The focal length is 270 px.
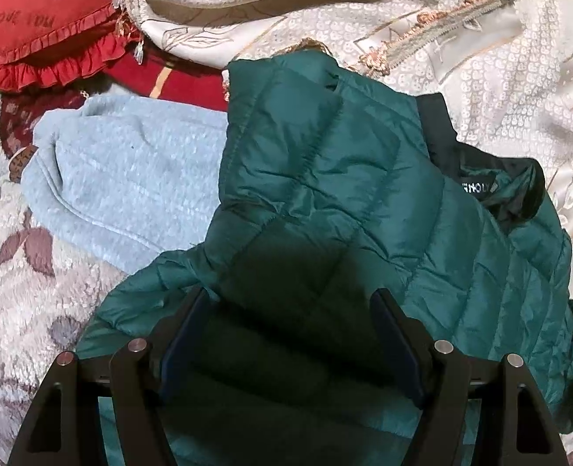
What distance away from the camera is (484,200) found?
0.205 meters

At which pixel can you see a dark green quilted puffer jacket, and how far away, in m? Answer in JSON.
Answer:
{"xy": [336, 203], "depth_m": 0.155}

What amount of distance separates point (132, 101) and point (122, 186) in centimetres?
10.3

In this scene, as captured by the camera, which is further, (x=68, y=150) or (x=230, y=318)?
(x=68, y=150)

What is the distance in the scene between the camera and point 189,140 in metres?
0.213

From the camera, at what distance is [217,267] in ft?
0.460

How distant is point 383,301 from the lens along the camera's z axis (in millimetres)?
100

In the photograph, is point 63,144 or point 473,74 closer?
point 63,144

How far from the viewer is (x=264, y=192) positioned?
0.155 m

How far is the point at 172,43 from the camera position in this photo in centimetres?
21.7

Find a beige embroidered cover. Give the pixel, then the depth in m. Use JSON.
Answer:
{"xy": [490, 71], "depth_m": 0.202}

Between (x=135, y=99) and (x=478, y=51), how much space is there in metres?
0.386

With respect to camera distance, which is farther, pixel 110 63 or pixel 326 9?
pixel 110 63

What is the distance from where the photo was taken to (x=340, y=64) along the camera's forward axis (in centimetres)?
20.7

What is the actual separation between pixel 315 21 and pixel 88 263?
0.298 meters

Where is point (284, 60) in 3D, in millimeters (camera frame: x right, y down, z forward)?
(-2, -139, 187)

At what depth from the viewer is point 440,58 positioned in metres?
0.206

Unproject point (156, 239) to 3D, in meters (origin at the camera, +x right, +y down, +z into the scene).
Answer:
(-0.095, 0.005, 0.182)

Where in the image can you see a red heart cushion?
(38, 14)

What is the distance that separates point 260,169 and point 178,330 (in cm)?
10.2

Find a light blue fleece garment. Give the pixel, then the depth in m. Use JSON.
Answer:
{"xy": [130, 185], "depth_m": 0.194}
